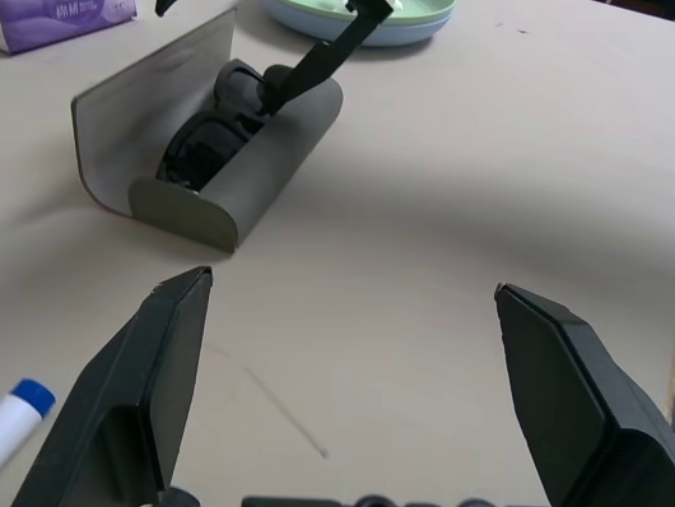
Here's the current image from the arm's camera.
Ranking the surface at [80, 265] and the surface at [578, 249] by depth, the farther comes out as the surface at [578, 249].
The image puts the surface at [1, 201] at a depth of 0.25 m.
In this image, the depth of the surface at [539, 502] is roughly 0.18 m.
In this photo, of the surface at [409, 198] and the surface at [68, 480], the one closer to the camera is the surface at [68, 480].
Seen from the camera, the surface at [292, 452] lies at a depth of 0.18 m.
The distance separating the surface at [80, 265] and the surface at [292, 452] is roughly 0.13 m.
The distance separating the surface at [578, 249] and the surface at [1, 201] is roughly 0.32 m.
